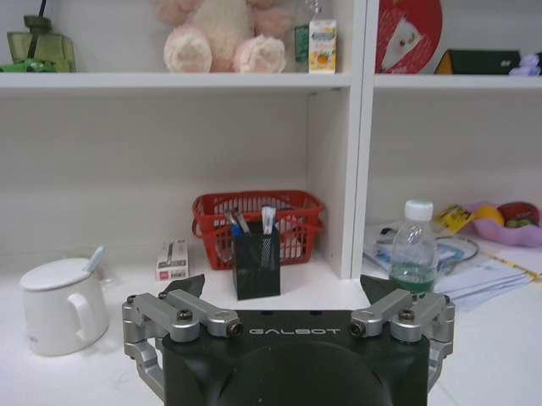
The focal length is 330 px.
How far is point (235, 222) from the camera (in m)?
0.559
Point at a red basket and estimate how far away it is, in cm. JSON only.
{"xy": [256, 222], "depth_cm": 58.4}
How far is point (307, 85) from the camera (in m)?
0.493
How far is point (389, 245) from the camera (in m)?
0.629
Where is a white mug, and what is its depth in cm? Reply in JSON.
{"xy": [62, 304], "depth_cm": 39.6}
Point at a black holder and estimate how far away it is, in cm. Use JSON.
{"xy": [256, 263], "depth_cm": 51.6}
